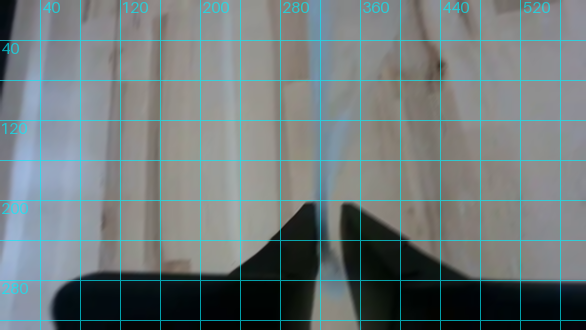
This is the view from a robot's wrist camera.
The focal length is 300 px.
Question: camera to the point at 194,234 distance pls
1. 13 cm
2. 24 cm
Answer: 2.

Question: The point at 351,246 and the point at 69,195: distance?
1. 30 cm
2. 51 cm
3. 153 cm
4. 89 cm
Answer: 1.

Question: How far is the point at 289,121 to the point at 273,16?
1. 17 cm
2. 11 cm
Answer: 2.

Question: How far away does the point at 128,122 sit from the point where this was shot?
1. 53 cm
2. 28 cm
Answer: 2.

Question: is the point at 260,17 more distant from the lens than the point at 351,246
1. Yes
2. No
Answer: 1.

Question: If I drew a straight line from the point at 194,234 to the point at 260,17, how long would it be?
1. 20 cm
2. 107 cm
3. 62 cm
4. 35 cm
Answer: 1.

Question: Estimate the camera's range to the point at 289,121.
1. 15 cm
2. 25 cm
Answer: 2.

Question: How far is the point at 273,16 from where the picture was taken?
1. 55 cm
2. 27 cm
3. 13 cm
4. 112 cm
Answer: 2.

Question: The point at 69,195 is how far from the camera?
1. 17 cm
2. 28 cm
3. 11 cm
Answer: 2.

